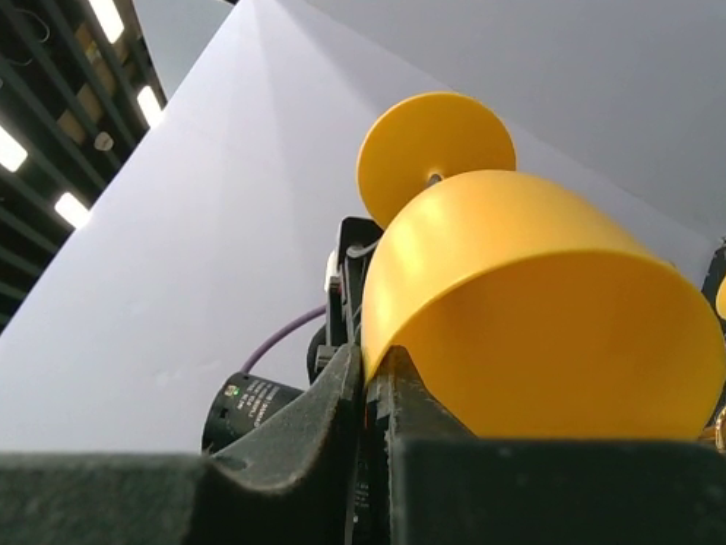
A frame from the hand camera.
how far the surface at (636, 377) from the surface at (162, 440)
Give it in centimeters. 80
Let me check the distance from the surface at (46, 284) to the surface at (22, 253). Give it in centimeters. 251
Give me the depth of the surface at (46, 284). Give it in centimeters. 86
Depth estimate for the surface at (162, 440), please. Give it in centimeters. 84
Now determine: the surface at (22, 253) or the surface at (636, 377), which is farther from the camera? surface at (22, 253)
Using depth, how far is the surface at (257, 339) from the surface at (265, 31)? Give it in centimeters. 51
